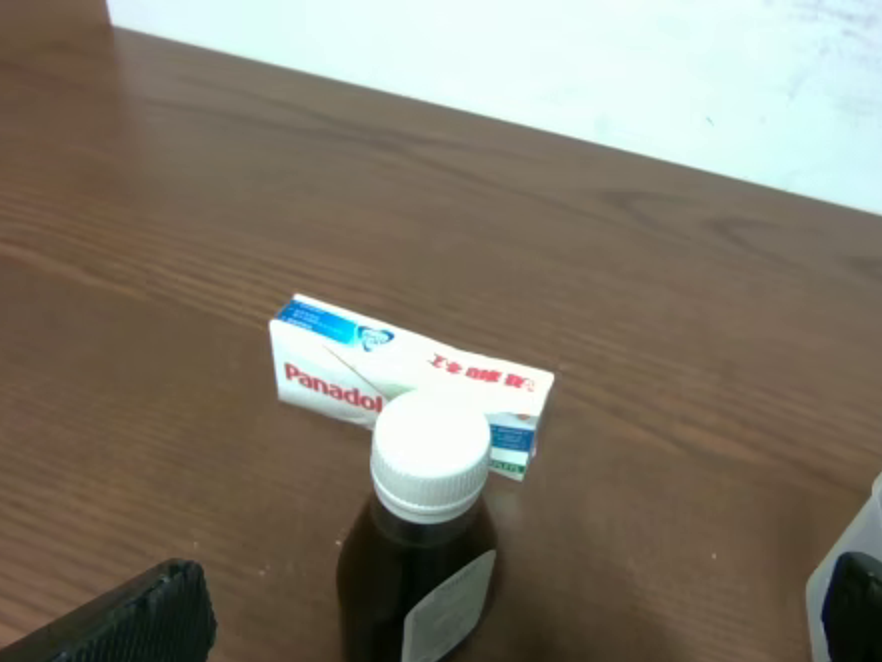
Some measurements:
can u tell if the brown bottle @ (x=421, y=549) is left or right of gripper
left

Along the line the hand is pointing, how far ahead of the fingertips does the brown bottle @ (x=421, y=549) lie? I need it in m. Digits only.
0.061

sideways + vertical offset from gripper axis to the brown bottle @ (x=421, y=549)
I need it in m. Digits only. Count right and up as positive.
[-0.021, -0.047]

